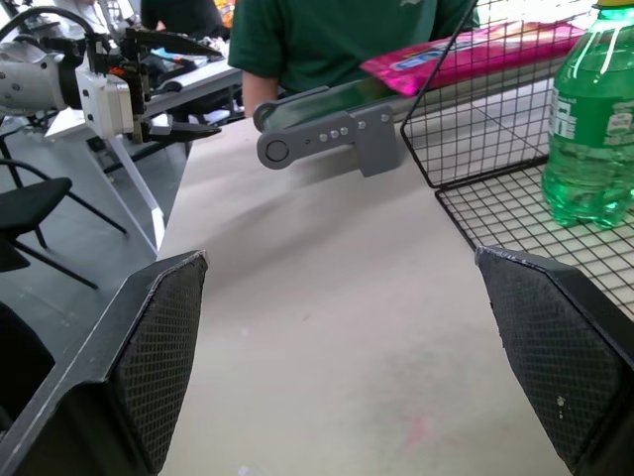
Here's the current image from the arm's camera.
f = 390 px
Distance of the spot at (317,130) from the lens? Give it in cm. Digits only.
37.0
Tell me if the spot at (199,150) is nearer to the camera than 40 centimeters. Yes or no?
No.
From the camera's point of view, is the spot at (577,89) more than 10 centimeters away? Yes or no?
Yes.
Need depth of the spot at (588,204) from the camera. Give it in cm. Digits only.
26.9
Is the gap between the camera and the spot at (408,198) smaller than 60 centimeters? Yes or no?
Yes.
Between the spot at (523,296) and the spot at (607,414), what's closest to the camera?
spot at (607,414)
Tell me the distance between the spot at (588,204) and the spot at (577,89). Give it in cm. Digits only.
8.5
